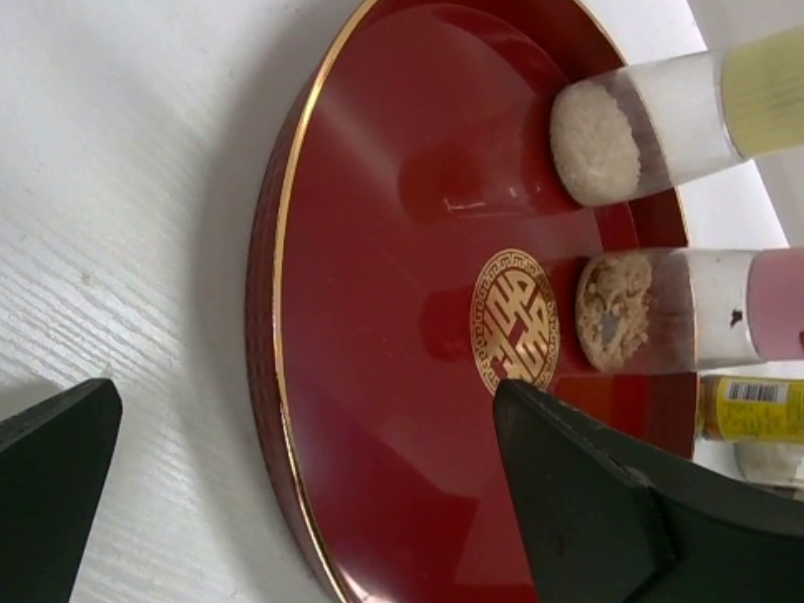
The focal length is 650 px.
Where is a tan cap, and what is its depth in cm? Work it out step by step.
Location: (784, 80)
Edges: (771, 35), (796, 145)
Size in pixels = √((796 - 771)² + (145 - 35)²) = 113 px
Physical size ≈ 4.4 cm
Depth = focal length × physical size / size in pixels = 650 × 4.4 / 113 = 25.3 cm
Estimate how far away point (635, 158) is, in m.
0.289
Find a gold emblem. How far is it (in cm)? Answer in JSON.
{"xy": [514, 308], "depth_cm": 28.7}
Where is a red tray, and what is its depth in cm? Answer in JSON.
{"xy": [423, 246], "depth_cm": 24.8}
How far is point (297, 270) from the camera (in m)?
0.207
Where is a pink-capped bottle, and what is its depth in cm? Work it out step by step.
Location: (658, 312)
Edges: (720, 251), (722, 367)
Size in pixels = √((722 - 720)² + (367 - 251)²) = 116 px
Physical size ≈ 5.2 cm
Depth = focal length × physical size / size in pixels = 650 × 5.2 / 116 = 29.1 cm
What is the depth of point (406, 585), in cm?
23.1
